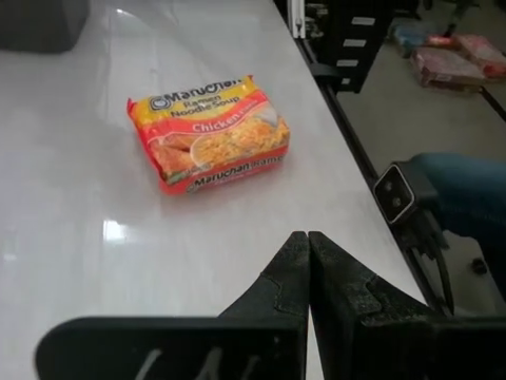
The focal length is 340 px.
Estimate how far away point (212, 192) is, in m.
0.31
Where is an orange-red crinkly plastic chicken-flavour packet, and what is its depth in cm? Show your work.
Location: (212, 128)
Endpoints: (145, 150), (275, 113)
Apparent span = √((275 − 145)² + (150 − 113)²) = 135 px
Physical span ≈ 12.2 cm
Distance from the camera = focal length × physical span ÷ apparent span = 340 × 12.2 ÷ 135 = 30.7 cm
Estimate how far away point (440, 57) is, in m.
2.12
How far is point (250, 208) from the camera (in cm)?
30.7
